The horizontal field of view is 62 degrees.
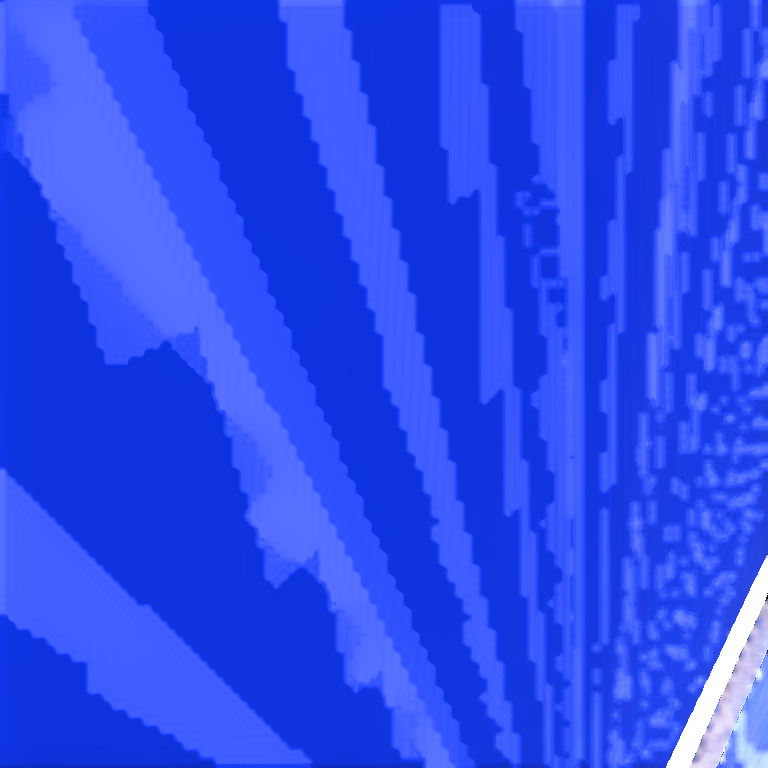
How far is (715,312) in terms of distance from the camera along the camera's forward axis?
7.71 inches

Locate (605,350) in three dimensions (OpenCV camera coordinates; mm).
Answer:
(46, -7, 131)

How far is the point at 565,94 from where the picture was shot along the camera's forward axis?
8.4 cm

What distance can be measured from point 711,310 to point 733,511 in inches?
13.05

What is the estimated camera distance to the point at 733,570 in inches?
27.17

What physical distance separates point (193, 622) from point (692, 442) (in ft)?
0.736

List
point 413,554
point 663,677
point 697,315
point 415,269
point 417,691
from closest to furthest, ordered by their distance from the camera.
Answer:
1. point 415,269
2. point 413,554
3. point 417,691
4. point 697,315
5. point 663,677

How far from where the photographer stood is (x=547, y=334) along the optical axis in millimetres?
106

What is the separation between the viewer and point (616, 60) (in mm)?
92

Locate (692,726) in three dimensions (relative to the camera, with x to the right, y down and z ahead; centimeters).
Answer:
(57.4, 63.8, 117.8)

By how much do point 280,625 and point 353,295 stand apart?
1.60 inches

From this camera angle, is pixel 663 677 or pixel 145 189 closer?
pixel 145 189

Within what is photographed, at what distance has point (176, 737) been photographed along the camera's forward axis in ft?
0.225

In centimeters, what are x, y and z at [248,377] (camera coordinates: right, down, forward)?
(-1.3, -0.1, 5.9)

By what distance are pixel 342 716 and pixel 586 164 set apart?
9.2cm

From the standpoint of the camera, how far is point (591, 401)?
13.5 cm

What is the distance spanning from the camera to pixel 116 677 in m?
0.059

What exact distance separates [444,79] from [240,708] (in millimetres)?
75

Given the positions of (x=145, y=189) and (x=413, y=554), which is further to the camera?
(x=413, y=554)

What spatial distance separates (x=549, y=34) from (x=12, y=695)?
88 millimetres

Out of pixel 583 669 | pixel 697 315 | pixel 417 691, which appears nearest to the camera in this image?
pixel 417 691

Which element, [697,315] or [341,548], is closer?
[341,548]

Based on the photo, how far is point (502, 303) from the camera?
91 millimetres
